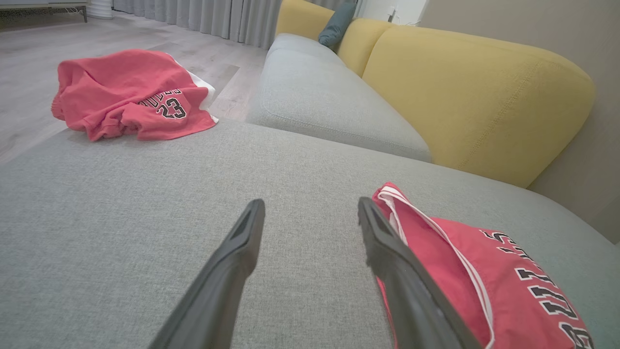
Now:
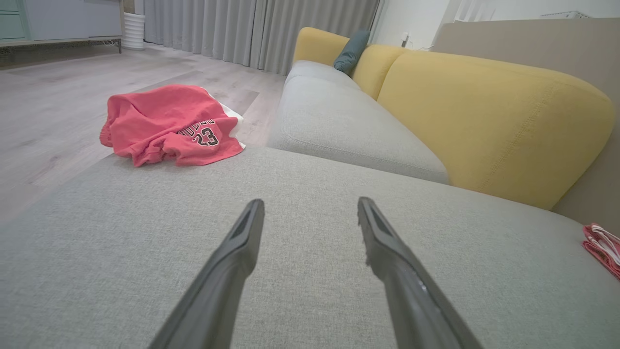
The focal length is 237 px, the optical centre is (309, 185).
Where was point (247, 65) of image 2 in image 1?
[226, 37]
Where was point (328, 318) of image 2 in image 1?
[301, 300]
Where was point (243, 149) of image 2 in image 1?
[215, 123]
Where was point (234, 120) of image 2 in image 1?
[204, 90]
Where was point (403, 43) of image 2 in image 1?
[389, 18]
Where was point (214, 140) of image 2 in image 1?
[181, 112]
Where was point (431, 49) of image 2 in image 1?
[418, 25]
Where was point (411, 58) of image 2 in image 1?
[398, 33]
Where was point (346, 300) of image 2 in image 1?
[321, 281]
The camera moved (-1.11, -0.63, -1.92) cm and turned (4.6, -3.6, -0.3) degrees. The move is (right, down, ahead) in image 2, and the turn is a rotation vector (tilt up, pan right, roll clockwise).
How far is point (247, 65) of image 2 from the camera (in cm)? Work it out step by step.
Match in image 1: (226, 37)
Lens distortion: small
Corrected for the turn = (226, 37) rotated by (-4.6, 3.6, 0.3) degrees = (246, 64)
Shift in x = 246 - 247 = -1 px, too small to triangulate
Depth ≈ 346.7 cm
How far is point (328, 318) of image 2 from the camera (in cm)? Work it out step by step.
Match in image 1: (301, 300)
Lens distortion: small
Corrected for the turn = (301, 300) rotated by (-4.6, 3.6, 0.3) degrees = (315, 324)
Shift in x = 315 - 328 = -13 px
Pixels from centre = 315 - 309 = 6 px
Depth = (focal length × move right - pixels from centre × move ahead) / shift = (237 × (-1.11) - 6 × (-1.92)) / (-13) = (-263.07 - (-11.52)) / (-13) = -251.55 / (-13) = 19.4 cm
